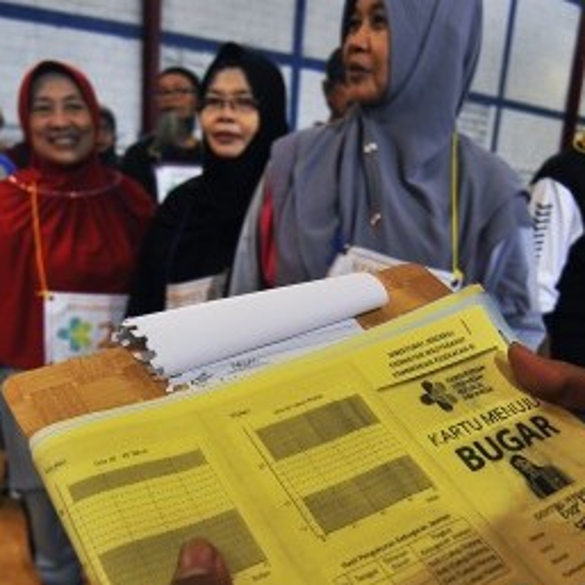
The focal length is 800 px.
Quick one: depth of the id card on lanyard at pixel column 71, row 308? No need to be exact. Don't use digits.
One hundred eighty-nine centimetres
